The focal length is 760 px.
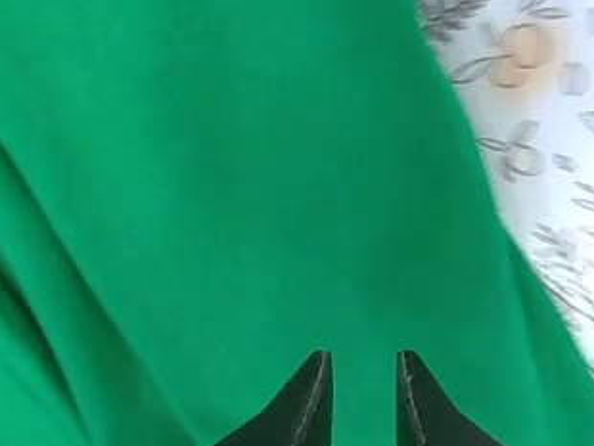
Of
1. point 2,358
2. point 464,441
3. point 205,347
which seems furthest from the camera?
point 2,358

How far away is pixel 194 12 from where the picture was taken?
6.17 inches

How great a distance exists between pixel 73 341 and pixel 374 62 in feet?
0.357

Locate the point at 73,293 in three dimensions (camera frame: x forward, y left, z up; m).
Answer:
(0.197, 0.056, -0.018)

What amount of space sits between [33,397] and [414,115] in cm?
13.4

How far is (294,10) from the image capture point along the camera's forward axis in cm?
15.1

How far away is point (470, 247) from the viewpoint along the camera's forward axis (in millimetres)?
161

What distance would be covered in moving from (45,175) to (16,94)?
0.019 meters

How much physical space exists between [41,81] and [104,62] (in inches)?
0.62

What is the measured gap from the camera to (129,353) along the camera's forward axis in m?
0.201

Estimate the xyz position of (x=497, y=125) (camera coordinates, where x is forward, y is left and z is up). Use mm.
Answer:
(159, -43, 21)

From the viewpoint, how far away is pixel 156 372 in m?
0.197

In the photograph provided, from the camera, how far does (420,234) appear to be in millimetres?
163

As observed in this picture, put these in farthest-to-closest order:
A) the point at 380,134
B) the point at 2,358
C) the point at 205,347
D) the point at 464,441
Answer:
the point at 2,358, the point at 205,347, the point at 380,134, the point at 464,441

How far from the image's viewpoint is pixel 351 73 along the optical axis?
15.2cm

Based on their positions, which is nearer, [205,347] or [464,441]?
[464,441]

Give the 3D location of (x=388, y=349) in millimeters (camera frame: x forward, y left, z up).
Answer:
(177, -22, -30)

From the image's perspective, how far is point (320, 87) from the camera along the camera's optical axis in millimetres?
155

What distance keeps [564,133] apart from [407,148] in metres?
0.034

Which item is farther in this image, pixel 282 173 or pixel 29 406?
pixel 29 406

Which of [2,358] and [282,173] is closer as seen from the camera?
[282,173]

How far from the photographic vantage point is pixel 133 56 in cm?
16.4

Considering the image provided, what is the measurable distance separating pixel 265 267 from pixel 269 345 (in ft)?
0.069
